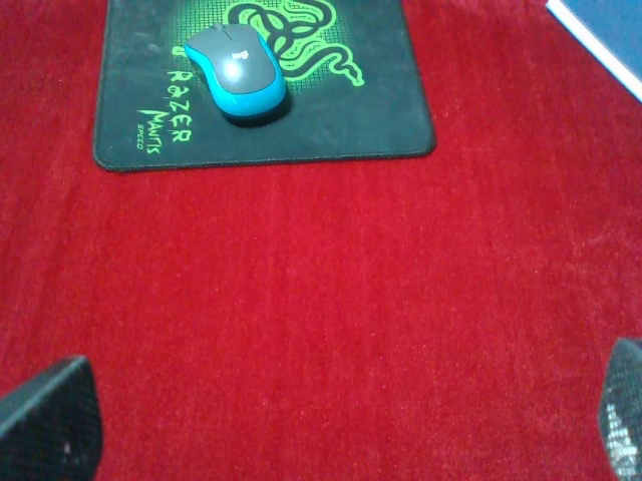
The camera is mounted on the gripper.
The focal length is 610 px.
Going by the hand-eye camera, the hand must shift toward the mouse up.
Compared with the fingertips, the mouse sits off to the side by 64 mm left.
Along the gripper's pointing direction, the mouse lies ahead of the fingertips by 345 mm.
